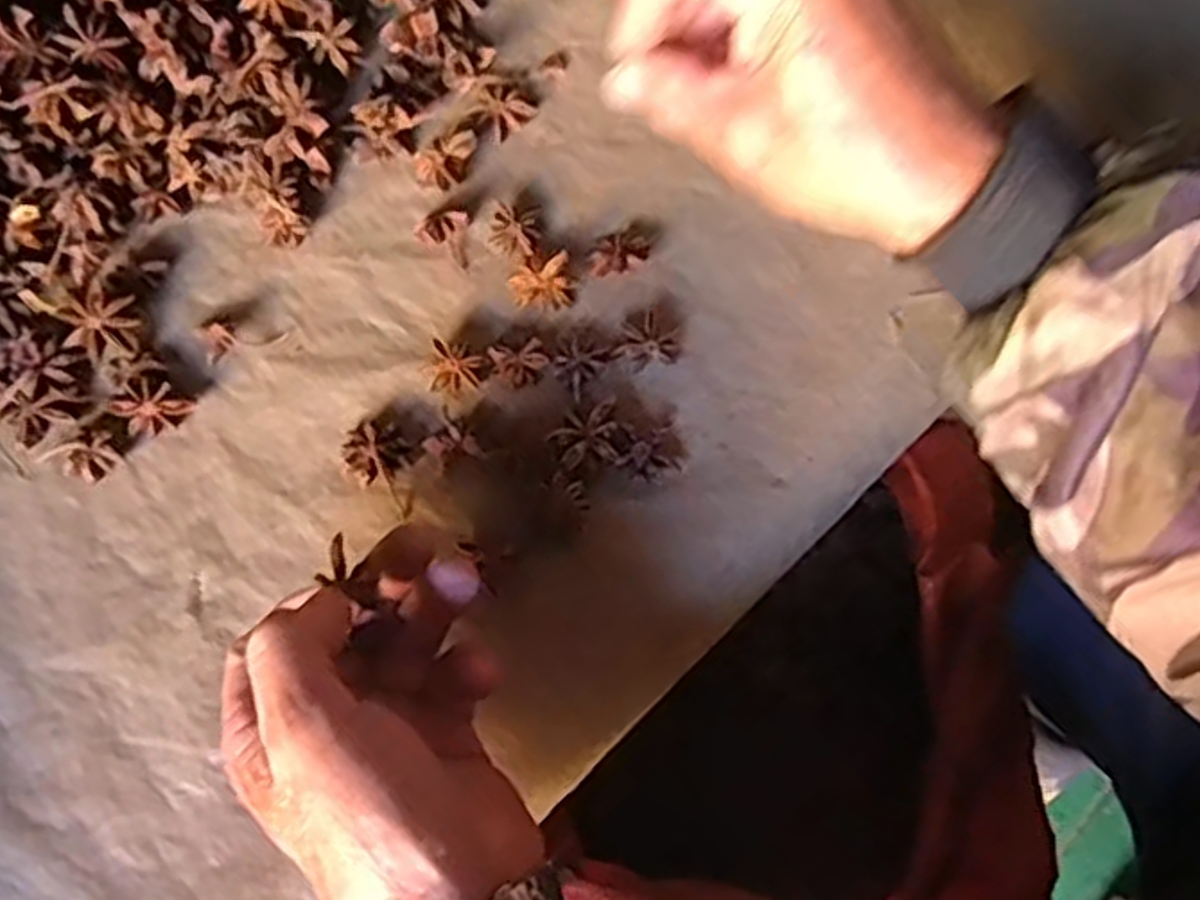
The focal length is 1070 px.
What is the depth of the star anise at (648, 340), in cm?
41.3
